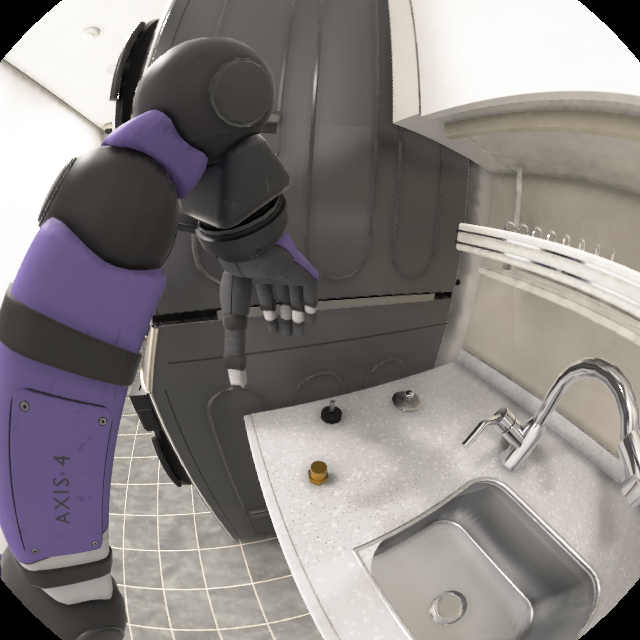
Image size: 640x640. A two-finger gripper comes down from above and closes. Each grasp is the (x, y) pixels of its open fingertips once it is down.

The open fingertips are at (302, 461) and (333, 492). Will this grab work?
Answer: Yes

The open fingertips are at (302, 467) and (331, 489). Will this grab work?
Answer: Yes

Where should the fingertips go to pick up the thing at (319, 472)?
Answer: [[301, 475], [335, 477]]

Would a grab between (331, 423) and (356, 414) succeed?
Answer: No

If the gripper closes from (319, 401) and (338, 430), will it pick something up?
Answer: Yes

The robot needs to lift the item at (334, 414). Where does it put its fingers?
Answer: [[315, 412], [347, 415]]

